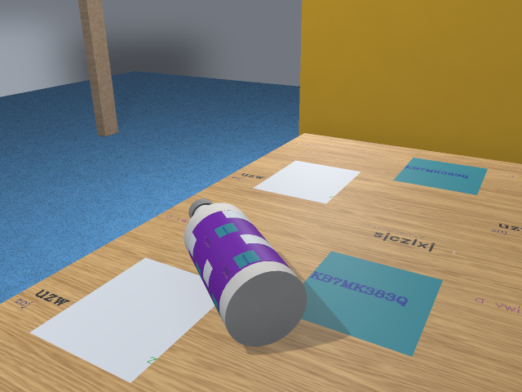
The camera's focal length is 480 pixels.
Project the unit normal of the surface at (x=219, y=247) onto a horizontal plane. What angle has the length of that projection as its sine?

34°

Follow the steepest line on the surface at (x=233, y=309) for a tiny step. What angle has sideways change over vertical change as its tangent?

0°

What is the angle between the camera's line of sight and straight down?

67°

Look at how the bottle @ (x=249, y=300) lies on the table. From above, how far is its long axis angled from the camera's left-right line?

69°

